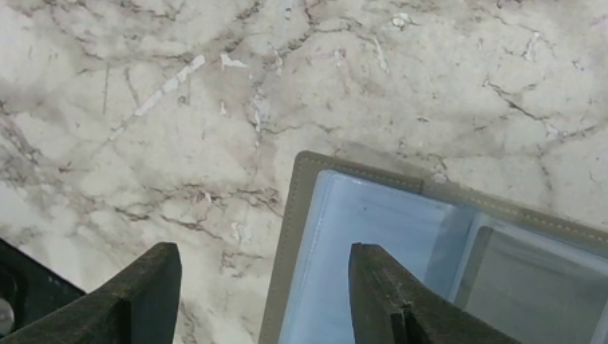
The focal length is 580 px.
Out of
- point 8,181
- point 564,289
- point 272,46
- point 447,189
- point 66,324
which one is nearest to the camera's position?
point 66,324

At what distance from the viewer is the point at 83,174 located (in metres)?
0.383

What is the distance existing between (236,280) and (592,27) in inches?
8.35

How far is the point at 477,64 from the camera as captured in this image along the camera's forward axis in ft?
0.817

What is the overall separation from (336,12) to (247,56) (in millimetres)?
56

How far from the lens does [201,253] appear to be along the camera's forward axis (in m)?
0.334

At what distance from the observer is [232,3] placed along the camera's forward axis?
313 millimetres

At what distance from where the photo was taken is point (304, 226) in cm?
26.7

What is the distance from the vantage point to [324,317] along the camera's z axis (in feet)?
0.854

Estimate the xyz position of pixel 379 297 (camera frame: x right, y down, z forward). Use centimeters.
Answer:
(1.4, 2.3, 10.6)

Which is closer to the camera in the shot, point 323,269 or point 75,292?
point 323,269

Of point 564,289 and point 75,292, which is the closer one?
point 564,289

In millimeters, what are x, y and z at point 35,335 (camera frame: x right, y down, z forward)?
(-40, 25, 86)

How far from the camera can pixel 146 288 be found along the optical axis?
109mm

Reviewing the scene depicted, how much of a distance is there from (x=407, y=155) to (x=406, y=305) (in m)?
0.174

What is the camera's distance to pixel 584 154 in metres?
0.230

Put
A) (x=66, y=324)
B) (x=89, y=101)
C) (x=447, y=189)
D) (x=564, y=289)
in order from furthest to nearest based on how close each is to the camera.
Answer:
(x=89, y=101), (x=447, y=189), (x=564, y=289), (x=66, y=324)

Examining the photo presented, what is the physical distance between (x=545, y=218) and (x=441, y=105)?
0.213ft

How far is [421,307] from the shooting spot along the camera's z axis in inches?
3.85

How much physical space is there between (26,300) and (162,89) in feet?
0.686

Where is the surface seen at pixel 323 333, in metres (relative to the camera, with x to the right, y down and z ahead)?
(0.009, 0.073, 0.261)

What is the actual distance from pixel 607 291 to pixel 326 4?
17.5 centimetres

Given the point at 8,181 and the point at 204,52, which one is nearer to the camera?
the point at 204,52
